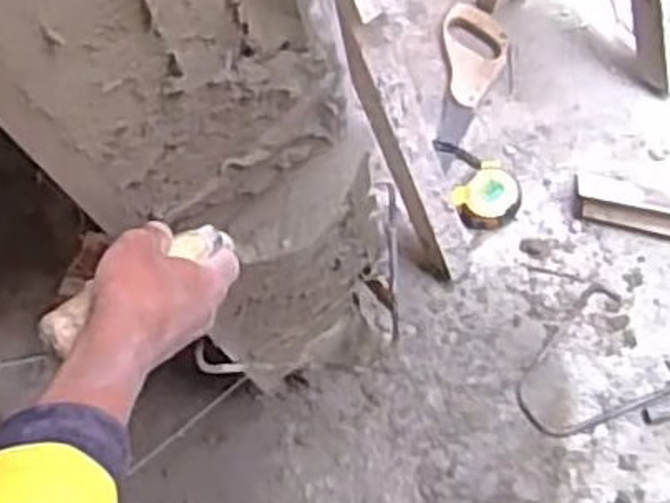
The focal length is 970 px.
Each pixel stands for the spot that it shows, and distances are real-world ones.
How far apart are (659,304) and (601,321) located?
0.075 m

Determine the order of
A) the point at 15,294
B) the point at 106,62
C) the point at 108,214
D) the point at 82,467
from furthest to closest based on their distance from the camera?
the point at 15,294 > the point at 108,214 > the point at 106,62 > the point at 82,467

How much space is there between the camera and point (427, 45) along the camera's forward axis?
4.376 feet

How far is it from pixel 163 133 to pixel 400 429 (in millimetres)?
683

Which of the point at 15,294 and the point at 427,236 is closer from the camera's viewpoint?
the point at 427,236

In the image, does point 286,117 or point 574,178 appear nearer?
point 286,117

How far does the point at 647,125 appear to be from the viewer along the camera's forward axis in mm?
1258

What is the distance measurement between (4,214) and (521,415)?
74.1 centimetres

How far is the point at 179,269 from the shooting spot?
0.564m

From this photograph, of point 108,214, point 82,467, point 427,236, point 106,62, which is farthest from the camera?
point 427,236

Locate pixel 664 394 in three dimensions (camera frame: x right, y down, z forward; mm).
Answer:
(397, 172, 1149)

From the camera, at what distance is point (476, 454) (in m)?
1.148

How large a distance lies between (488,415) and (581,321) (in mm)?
169

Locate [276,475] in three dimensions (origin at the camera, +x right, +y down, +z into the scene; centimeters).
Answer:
(-7.1, 27.2, 118.2)

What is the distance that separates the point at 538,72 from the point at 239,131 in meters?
0.785

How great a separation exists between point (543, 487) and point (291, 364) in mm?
348

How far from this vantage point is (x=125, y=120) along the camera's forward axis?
54.6cm

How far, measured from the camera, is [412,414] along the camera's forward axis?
1.176m

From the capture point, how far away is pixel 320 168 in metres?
0.714

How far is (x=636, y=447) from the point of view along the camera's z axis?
1133 mm

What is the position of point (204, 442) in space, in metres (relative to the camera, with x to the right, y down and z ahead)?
(-0.161, 0.237, 1.214)

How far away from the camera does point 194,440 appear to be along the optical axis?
1218 millimetres

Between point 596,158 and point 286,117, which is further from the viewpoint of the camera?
point 596,158
